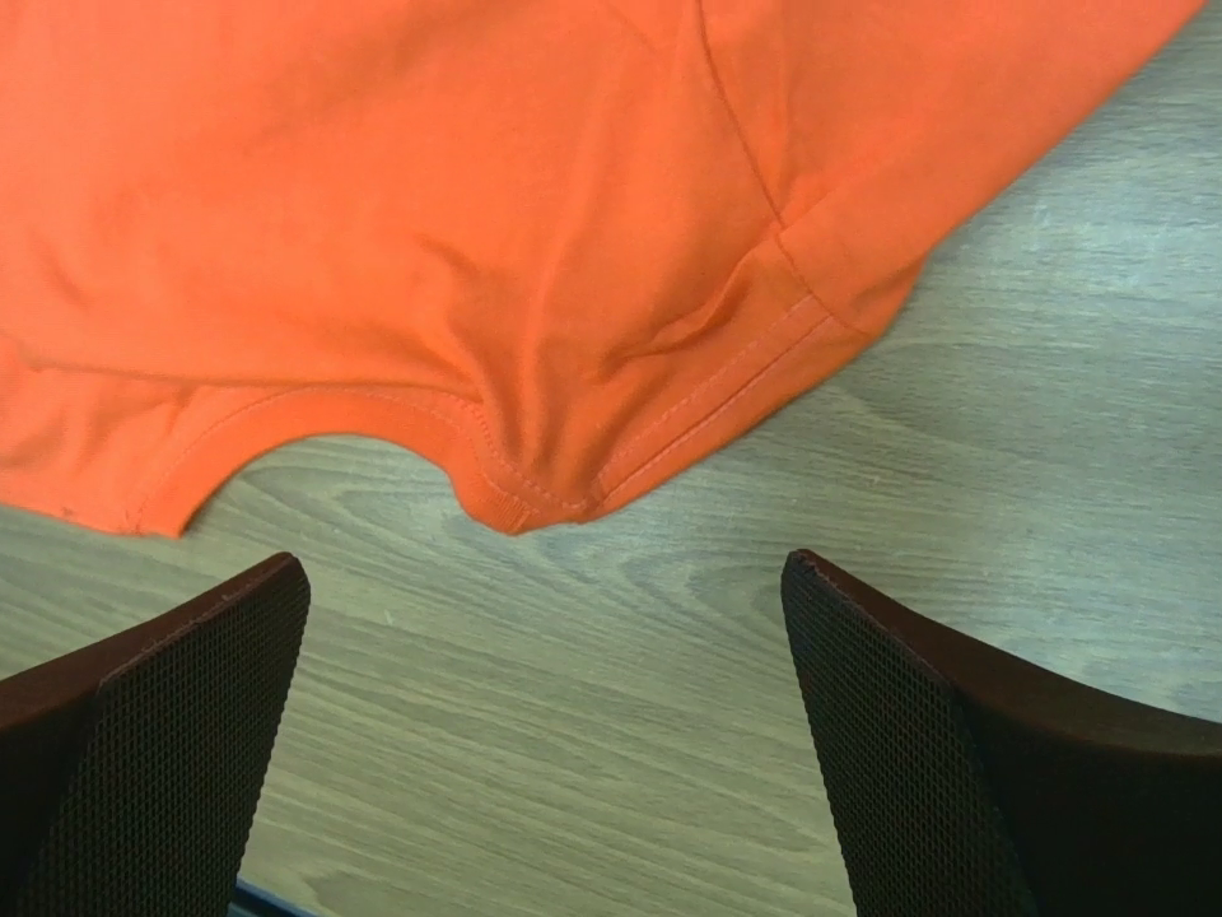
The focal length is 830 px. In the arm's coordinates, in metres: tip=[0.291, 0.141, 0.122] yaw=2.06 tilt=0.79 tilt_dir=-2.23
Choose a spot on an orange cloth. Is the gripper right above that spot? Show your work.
Orange cloth: pixel (168, 233)
Where the gripper would land: (697, 474)
Gap right in the image ≈ -0.193 m
Gap up in the image ≈ 0.080 m
Image right, in the arm's axes = (cos(yaw), sin(yaw)) = (cos(2.06), sin(2.06)) = (-0.470, 0.883)
Image up, in the arm's axes = (-sin(yaw), cos(yaw)) = (-0.883, -0.470)
Move = gap right × image right + gap up × image up = -0.193 × (-0.470, 0.883) + 0.080 × (-0.883, -0.470) = (0.020, -0.208) m
Goal = tip + move = (0.291, 0.141) + (0.020, -0.208) = (0.311, -0.067) m
Distance to move = √(0.020² + (-0.208)²) = 0.209 m
Lined up (within 0.02 m)? 0.209 ≥ 0.02, so no
